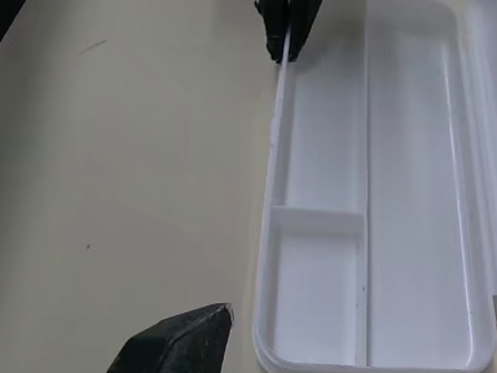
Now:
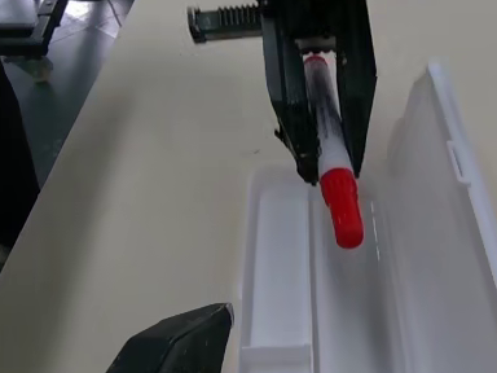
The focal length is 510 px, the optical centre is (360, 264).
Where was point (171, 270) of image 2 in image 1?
[186, 101]
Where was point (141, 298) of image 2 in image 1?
[146, 133]
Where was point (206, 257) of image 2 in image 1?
[232, 90]
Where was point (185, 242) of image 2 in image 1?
[206, 69]
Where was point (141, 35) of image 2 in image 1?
out of view
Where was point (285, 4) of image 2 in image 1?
out of view
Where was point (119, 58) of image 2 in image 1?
out of view
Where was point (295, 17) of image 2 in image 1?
out of view
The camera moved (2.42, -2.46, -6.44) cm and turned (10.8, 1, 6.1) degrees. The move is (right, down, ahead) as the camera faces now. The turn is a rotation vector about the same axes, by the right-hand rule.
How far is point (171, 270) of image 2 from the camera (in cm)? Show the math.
Match in image 1: (186, 101)
Lens distortion: small
Corrected for the turn = (186, 101) rotated by (-10.8, -1, -6.1) degrees = (172, 220)
Shift in y = 220 - 270 = -50 px
Pixels from centre = 220 - 264 = -44 px
Depth = (focal length * move down - pixels from centre * move ahead) / shift = (510 * (-2.46) - (-44) * (-6.44)) / (-50) = (-1254.6 - 283.36) / (-50) = -1537.96 / (-50) = 30.8 cm
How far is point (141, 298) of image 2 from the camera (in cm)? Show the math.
Match in image 1: (146, 133)
Lens distortion: small
Corrected for the turn = (146, 133) rotated by (-10.8, -1, -6.1) degrees = (134, 254)
Shift in y = 254 - 298 = -44 px
Pixels from centre = 254 - 264 = -10 px
Depth = (focal length * move down - pixels from centre * move ahead) / shift = (510 * (-2.46) - (-10) * (-6.44)) / (-44) = (-1254.6 - 64.4) / (-44) = -1319 / (-44) = 30.0 cm
